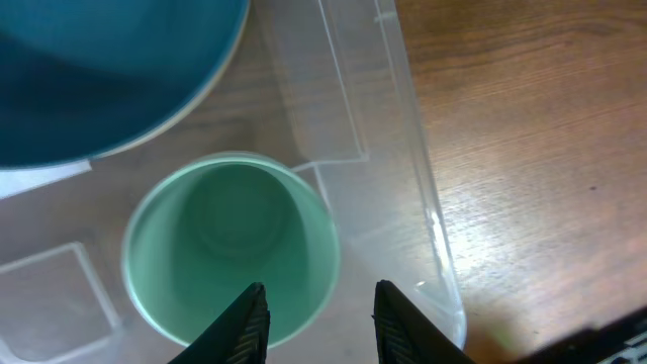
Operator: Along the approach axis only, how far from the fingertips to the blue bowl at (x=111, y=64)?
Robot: 12.8cm from the fingertips.
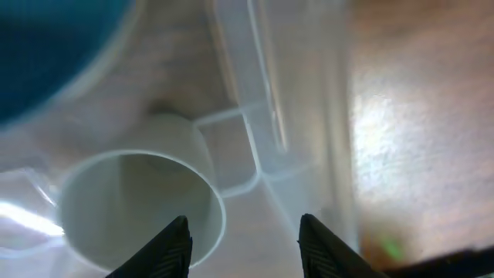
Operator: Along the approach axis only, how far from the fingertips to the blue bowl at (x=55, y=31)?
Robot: 8.3cm from the fingertips.
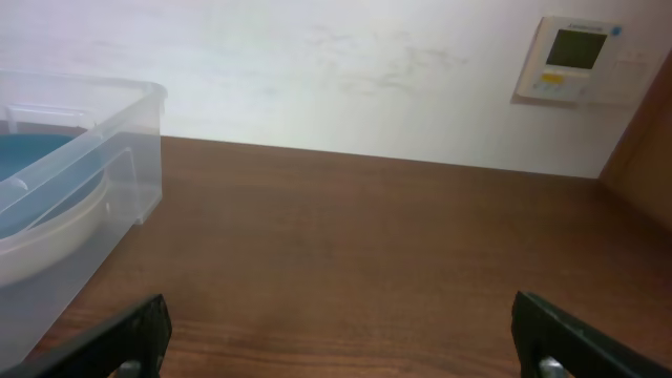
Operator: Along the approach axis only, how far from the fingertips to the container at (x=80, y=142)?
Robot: 16.7cm from the fingertips.
